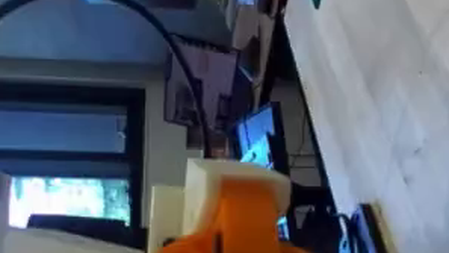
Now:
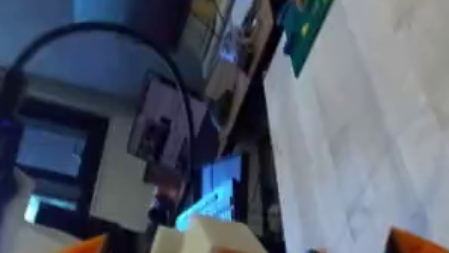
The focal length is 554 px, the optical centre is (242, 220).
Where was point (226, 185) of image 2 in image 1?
[261, 140]
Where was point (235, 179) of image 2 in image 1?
[269, 132]
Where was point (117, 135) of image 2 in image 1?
[153, 105]
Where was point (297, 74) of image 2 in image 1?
[316, 4]
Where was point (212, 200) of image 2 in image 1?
[251, 159]
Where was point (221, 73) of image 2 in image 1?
[244, 19]
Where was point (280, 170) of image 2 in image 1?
[315, 116]
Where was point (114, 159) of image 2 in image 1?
[155, 130]
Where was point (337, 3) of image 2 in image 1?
out of view
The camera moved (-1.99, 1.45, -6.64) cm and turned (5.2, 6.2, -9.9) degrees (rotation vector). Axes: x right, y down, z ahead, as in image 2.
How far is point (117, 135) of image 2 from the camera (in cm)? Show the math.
Same point in image 1: (153, 105)
Lens distortion: small
With the camera's turn undone = (153, 105) rotated by (-5.2, -6.2, 9.9) degrees = (110, 136)
Disparity in x = 110 - 117 = -7 px, too small to triangulate
Depth by eye ≈ 338.5 cm
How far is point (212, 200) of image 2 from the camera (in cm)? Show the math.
Same point in image 1: (251, 159)
Lens distortion: small
With the camera's turn undone = (251, 159) rotated by (-5.2, -6.2, 9.9) degrees = (197, 206)
Disparity in x = 197 - 212 = -15 px
Pixels from centre = 197 - 242 = -45 px
Depth = (focal length * move right - pixels from centre * move ahead) / disparity = (554 * (-1.99) - (-45) * (-6.64)) / (-15) = (-1102.46 - 298.8) / (-15) = -1401.26 / (-15) = 93.4 cm
